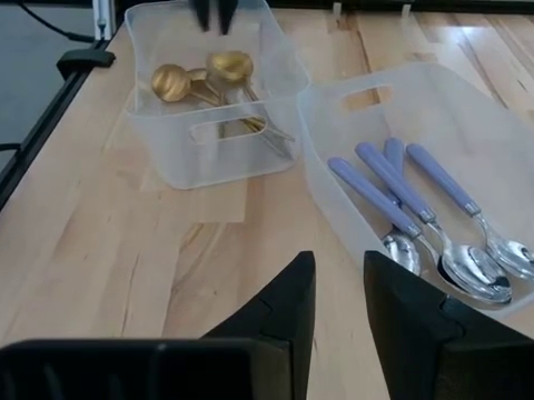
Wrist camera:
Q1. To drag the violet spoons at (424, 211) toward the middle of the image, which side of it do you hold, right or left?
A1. left

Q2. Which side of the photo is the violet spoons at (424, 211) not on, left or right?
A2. left

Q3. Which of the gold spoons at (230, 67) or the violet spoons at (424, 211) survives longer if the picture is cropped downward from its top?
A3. the violet spoons

